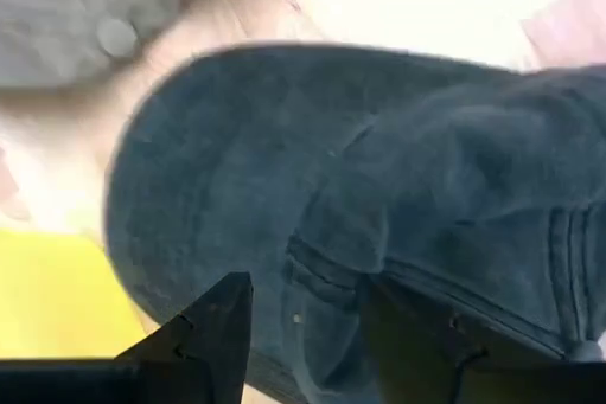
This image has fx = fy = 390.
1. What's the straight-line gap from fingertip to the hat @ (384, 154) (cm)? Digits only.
4.5
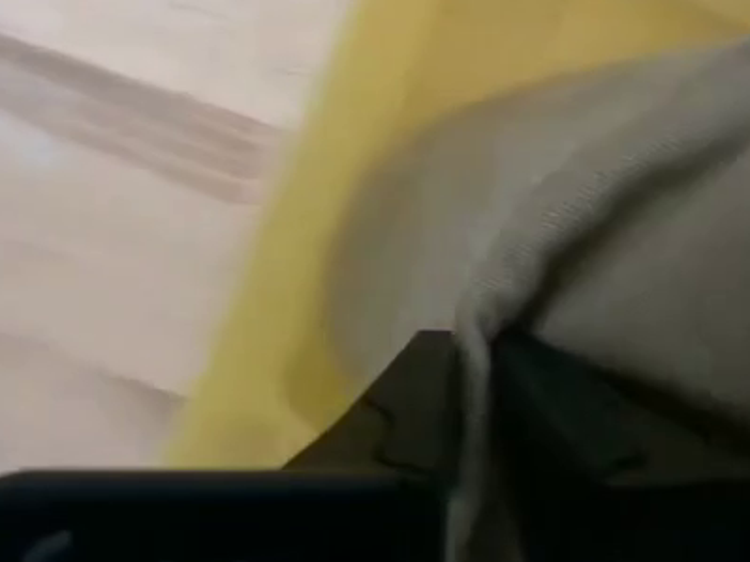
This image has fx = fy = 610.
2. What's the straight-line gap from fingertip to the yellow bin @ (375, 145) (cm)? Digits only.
9.1
